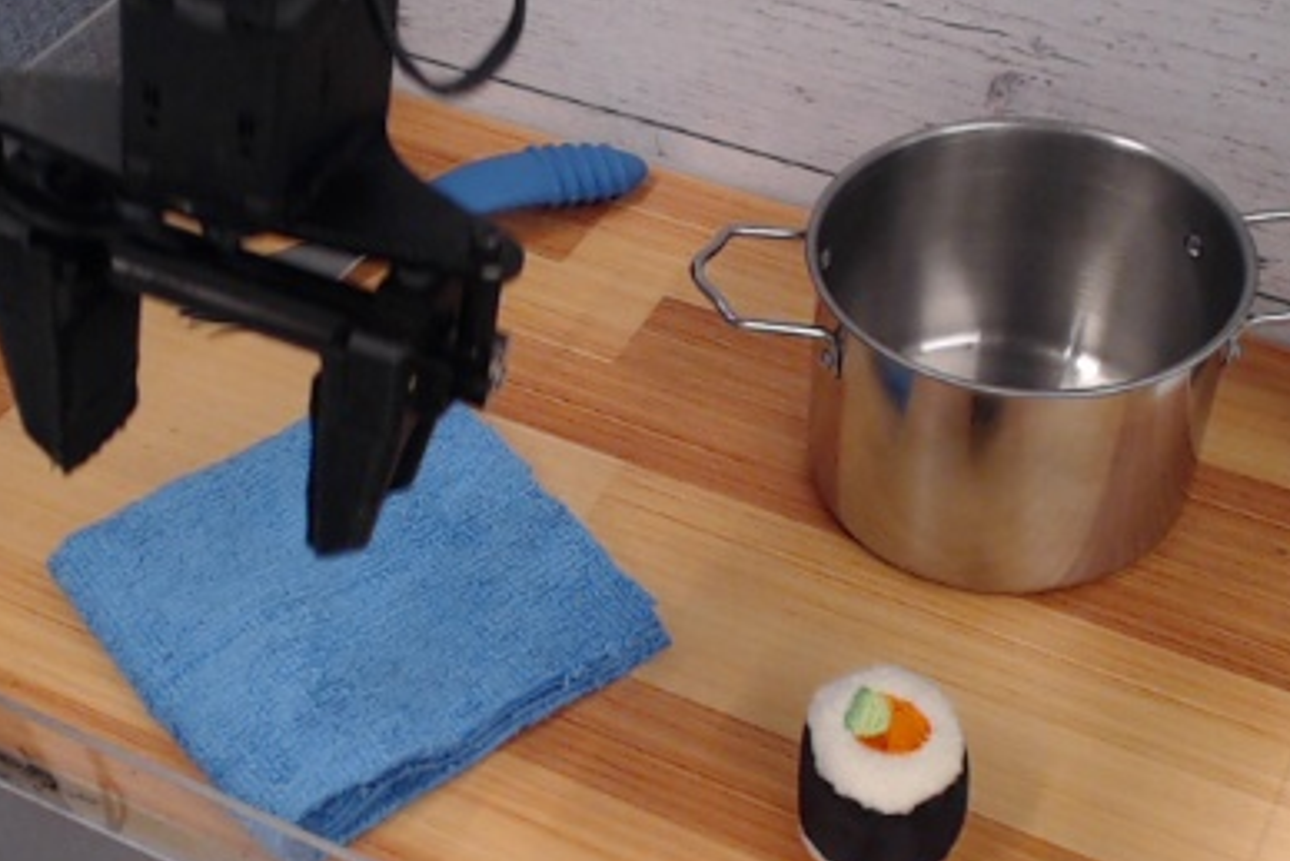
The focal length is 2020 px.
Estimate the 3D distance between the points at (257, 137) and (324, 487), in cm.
6.3
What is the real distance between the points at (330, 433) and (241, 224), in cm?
3.8
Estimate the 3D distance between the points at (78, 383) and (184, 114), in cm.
6.9
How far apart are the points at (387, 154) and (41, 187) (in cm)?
5.8
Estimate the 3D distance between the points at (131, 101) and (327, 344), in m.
0.048
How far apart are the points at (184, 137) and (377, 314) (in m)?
0.041
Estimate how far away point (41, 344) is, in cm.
34.8
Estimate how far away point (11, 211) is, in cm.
33.7
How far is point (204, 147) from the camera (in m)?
0.316
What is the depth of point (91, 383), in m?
0.367
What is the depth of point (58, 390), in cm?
35.5
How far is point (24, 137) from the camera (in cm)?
33.1
